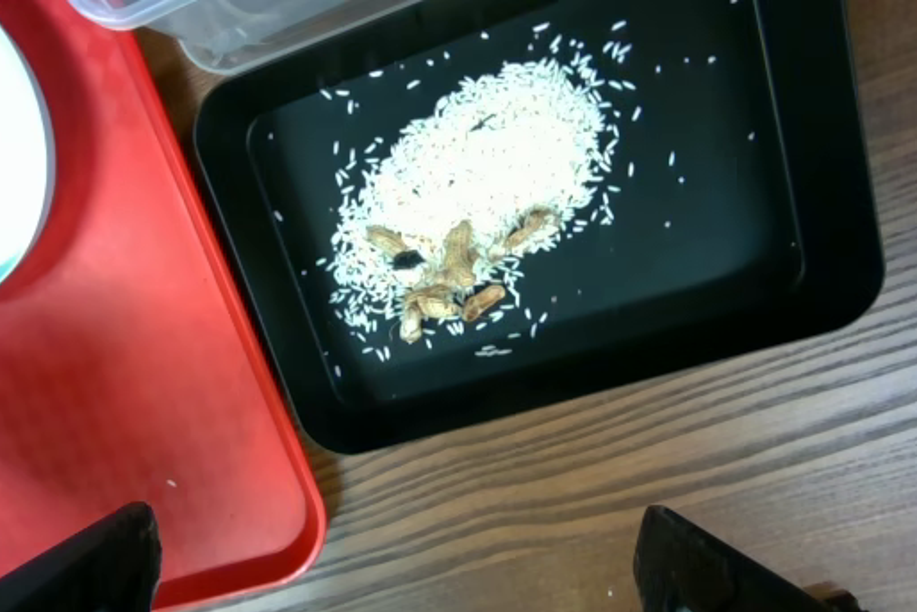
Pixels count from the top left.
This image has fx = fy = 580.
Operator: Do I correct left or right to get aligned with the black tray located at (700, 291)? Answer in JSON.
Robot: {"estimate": "right"}
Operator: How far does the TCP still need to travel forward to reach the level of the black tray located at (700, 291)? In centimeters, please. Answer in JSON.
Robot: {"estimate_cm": 19.8}
